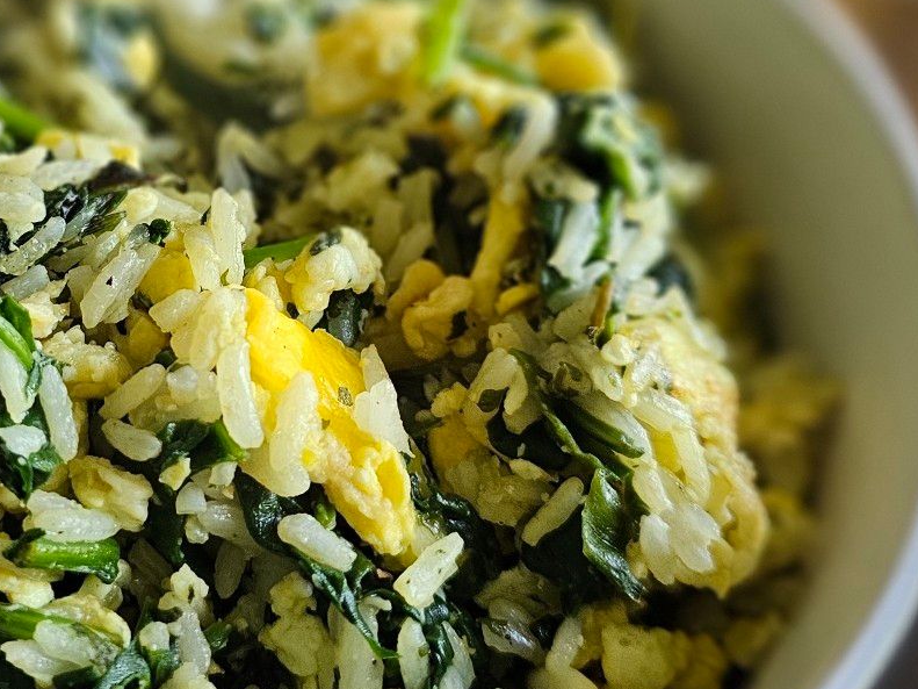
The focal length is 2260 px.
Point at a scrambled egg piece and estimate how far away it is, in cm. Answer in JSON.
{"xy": [337, 425], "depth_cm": 21.6}
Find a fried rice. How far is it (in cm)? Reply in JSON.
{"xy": [165, 425], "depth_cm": 21.5}
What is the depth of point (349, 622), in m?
0.21
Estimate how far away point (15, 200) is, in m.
0.22
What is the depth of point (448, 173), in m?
0.24
